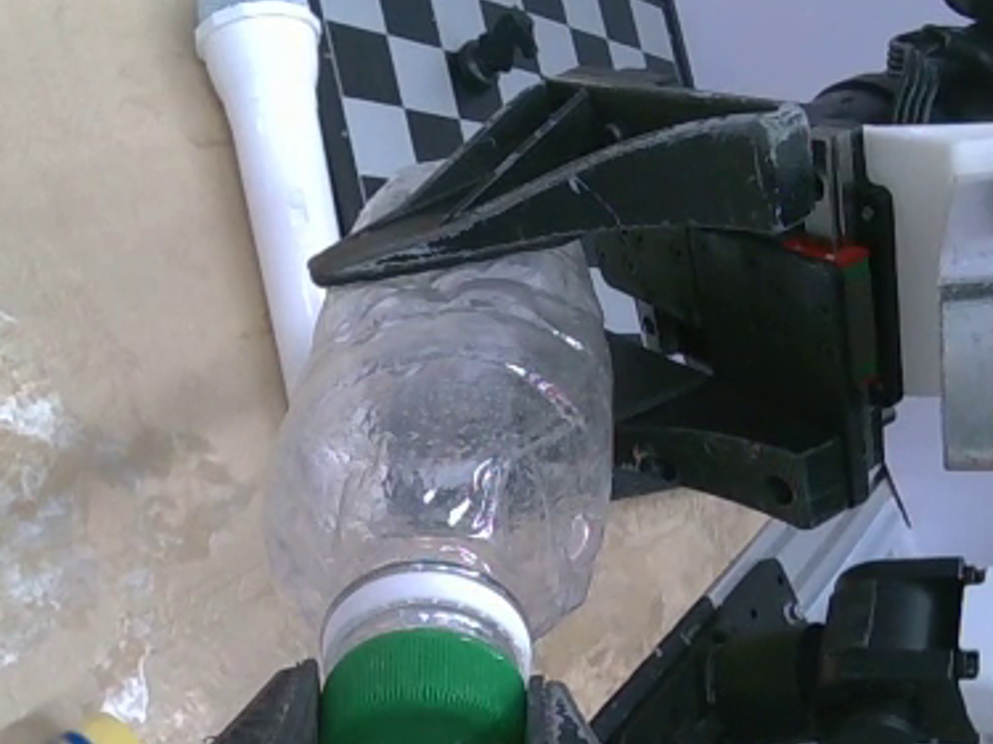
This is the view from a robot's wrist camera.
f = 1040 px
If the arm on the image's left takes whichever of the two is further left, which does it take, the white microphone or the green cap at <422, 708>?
the white microphone
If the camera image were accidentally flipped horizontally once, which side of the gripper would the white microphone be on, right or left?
right
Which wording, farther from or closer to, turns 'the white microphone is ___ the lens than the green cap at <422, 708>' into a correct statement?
farther from
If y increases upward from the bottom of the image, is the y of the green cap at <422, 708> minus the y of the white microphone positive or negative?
negative
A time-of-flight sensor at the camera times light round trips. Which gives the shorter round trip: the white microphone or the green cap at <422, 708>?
the green cap
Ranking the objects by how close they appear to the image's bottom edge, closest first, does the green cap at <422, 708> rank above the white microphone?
yes
